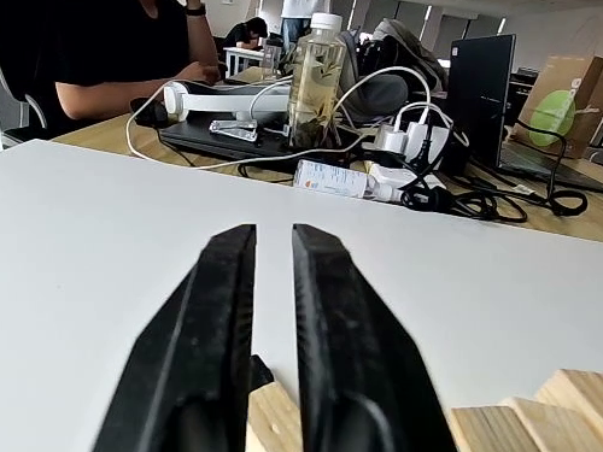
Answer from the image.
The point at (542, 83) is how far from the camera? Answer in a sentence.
The point at (542, 83) lies at roughly 119.5 cm from the camera.

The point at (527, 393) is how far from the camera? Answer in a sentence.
The point at (527, 393) lies at roughly 22.3 cm from the camera.

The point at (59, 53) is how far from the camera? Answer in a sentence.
The point at (59, 53) lies at roughly 79.2 cm from the camera.

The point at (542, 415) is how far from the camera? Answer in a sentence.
The point at (542, 415) lies at roughly 18.0 cm from the camera.

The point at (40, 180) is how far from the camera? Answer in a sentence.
The point at (40, 180) lies at roughly 35.2 cm from the camera.

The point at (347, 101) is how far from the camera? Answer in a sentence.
The point at (347, 101) lies at roughly 59.9 cm from the camera.

